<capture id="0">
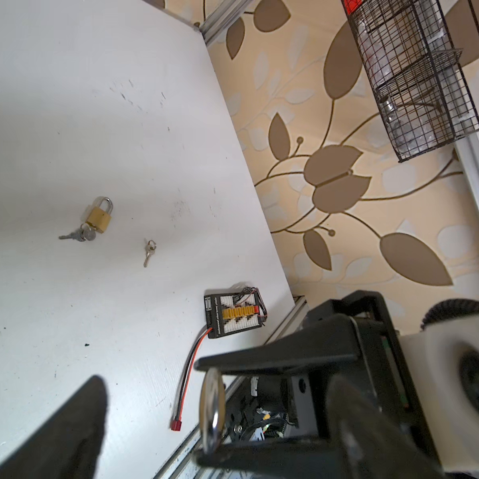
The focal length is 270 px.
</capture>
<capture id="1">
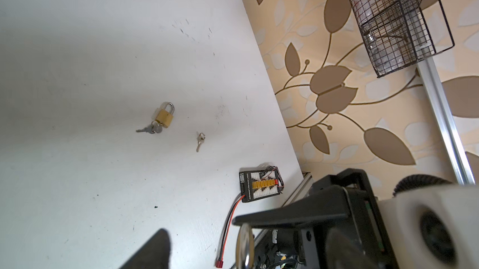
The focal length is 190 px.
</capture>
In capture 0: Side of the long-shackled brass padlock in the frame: left.
